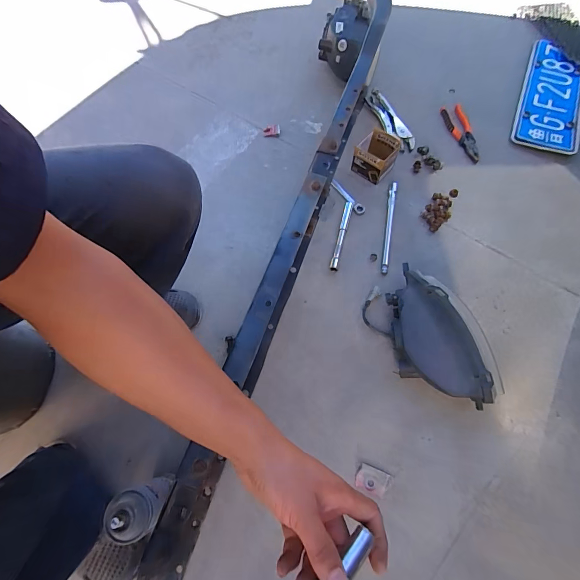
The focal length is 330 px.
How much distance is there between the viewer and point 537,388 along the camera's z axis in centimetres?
65.6

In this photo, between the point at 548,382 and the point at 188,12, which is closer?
the point at 548,382

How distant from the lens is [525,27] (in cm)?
102.0

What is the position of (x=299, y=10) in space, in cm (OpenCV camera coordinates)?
(3.2, -92.7, 110.9)

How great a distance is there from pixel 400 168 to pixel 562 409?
2.084 ft

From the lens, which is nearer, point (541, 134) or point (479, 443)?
point (479, 443)

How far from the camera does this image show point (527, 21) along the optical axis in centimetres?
104.3

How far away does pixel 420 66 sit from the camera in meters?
1.004

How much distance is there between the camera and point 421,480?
0.601 m

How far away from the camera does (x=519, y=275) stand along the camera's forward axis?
0.749 m

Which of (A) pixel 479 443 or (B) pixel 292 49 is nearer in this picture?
(A) pixel 479 443

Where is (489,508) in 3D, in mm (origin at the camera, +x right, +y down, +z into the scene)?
(346, 379, 580)

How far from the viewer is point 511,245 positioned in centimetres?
77.3

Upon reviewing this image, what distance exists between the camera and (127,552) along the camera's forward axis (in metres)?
0.541

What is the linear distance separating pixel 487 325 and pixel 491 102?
25.58 inches

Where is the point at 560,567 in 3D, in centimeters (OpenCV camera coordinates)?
(43.5, 44.7, 53.7)

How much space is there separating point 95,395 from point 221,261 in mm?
377

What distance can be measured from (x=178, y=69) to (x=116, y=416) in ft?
3.198

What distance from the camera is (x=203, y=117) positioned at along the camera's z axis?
0.935 metres

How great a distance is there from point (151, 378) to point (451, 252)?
28.01 inches

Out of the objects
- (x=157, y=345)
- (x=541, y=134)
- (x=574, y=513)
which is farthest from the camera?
(x=541, y=134)

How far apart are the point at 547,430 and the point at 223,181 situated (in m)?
0.873

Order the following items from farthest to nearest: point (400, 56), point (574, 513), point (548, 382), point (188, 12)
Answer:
point (188, 12) > point (400, 56) > point (548, 382) > point (574, 513)
